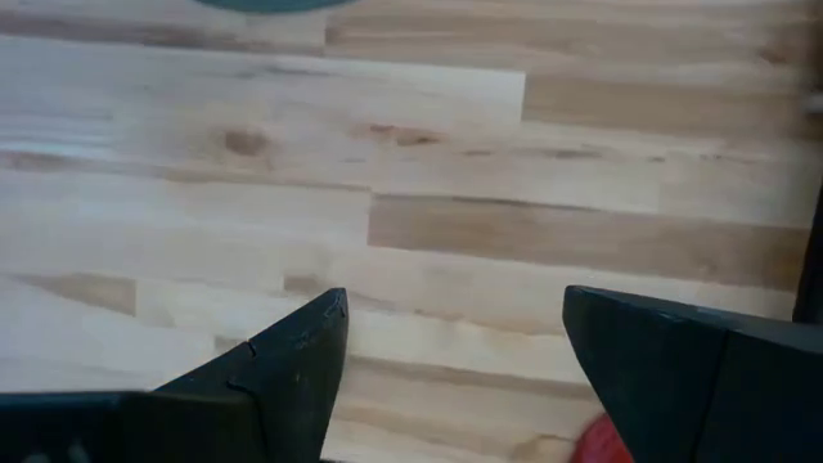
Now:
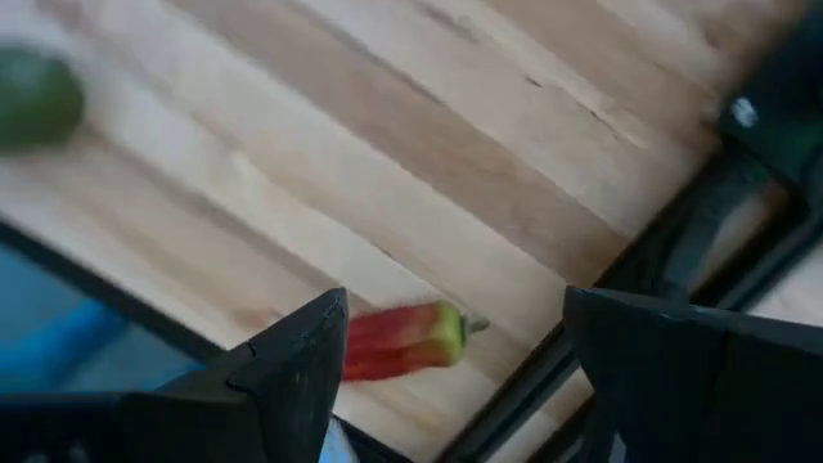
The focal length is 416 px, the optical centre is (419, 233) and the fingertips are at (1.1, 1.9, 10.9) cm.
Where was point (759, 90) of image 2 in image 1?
out of view
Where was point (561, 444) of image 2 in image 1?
out of view
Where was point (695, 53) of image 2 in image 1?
[772, 76]
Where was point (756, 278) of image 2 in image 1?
out of view
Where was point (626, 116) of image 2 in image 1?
[746, 143]
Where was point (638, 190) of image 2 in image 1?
[790, 190]
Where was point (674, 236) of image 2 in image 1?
out of view
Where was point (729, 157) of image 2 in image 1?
out of view
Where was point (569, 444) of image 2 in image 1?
out of view
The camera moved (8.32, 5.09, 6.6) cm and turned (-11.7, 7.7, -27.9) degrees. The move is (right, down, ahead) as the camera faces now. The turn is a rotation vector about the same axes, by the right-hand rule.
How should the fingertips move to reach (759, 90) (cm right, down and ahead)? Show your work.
In image 1: out of view, so can't triangulate
Depth by eye ≈ 21.0 cm
Right of the camera ≈ 17.4 cm
Down from the camera ≈ -7.3 cm
Offset = (right, down, depth) − fingertips = (17.4, -7.3, 21.0) − (1.1, 1.9, 10.9) = (16.3, -9.2, 10.1) cm
Is that point where the fingertips would close? no
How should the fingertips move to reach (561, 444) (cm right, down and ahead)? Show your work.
In image 1: out of view, so can't triangulate
Depth by eye ≈ 29.3 cm
Right of the camera ≈ 10.1 cm
Down from the camera ≈ 15.0 cm
Offset = (right, down, depth) − fingertips = (10.1, 15.0, 29.3) − (1.1, 1.9, 10.9) = (9.0, 13.1, 18.4) cm
Is that point where the fingertips would close? no
